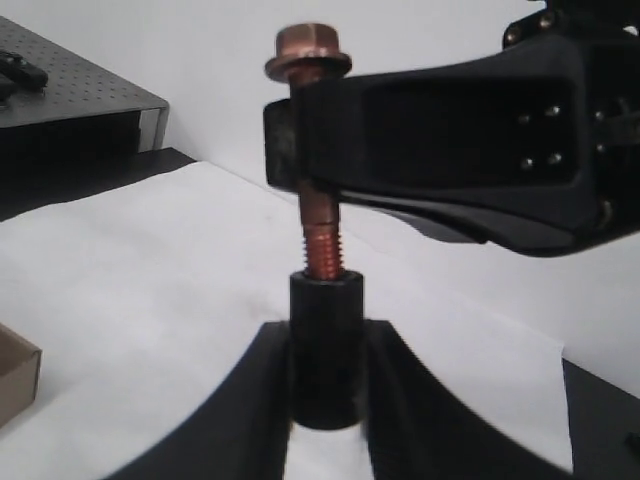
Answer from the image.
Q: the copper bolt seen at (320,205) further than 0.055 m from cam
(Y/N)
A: Y
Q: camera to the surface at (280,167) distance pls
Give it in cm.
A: 12 cm
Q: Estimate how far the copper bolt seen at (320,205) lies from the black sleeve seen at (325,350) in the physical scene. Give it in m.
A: 0.03 m
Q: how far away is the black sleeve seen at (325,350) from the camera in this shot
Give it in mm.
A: 105 mm
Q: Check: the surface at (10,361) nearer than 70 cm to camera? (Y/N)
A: Y
